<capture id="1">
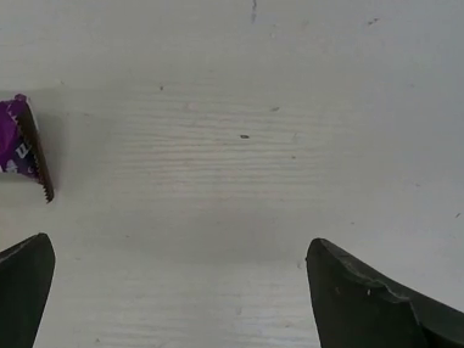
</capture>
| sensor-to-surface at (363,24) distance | 262 mm |
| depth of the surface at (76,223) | 250 mm |
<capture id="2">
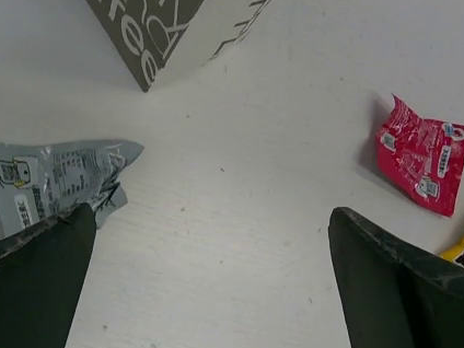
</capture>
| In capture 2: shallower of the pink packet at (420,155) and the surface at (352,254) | The surface at (352,254) |
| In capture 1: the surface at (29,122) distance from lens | 213 mm |
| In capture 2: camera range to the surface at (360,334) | 117 mm |
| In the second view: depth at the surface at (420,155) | 390 mm |
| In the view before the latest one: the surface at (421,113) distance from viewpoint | 260 mm |
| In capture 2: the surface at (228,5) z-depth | 215 mm |
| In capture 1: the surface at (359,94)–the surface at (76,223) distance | 166 mm |
